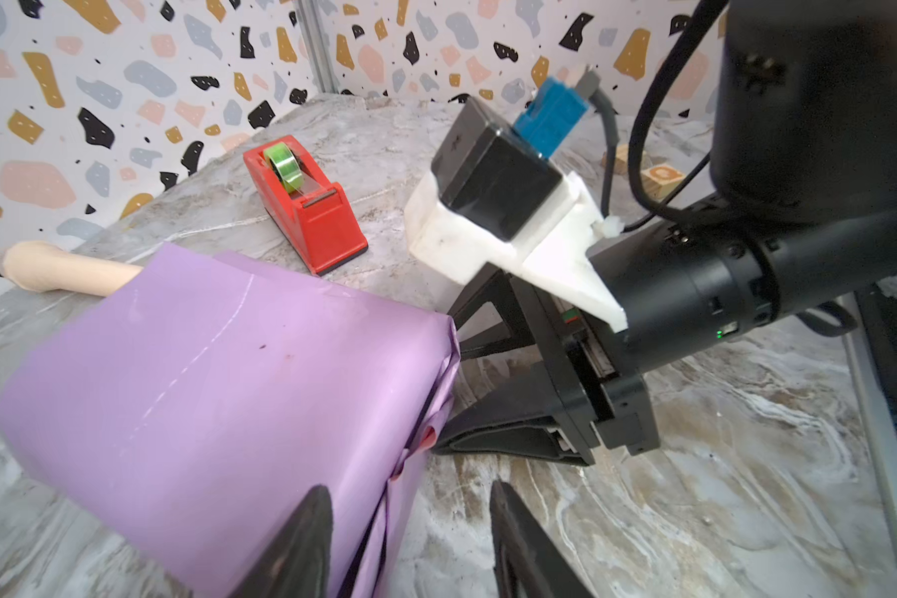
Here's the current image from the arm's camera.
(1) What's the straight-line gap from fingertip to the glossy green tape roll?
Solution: Close to 324 millimetres.
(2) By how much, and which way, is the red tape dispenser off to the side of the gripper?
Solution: About 84 millimetres left, I think.
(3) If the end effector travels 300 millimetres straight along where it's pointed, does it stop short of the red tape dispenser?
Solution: no
